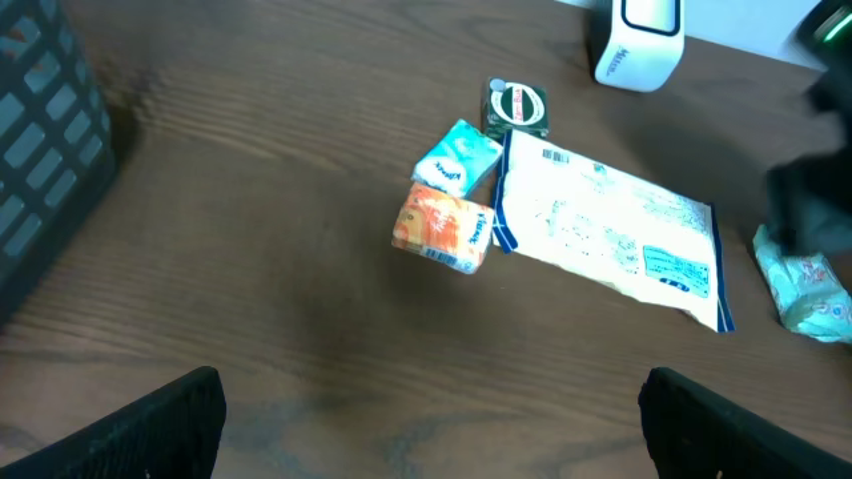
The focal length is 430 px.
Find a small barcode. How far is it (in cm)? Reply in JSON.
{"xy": [554, 155], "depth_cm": 38.4}
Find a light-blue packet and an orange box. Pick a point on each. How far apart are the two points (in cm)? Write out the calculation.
Light-blue packet: pixel (454, 166), depth ≈ 37.0 cm
Orange box: pixel (445, 225), depth ≈ 34.6 cm
Gap in the image plane ≈ 5.2 cm
Depth gap = 37.0 - 34.6 = 2.4 cm
Distance = √(gap in the image plane² + depth gap²) = √(5.2² + 2.4²) = 5.7 cm
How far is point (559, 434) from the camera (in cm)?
31.8
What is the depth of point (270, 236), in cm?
34.4
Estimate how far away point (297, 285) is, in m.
0.33
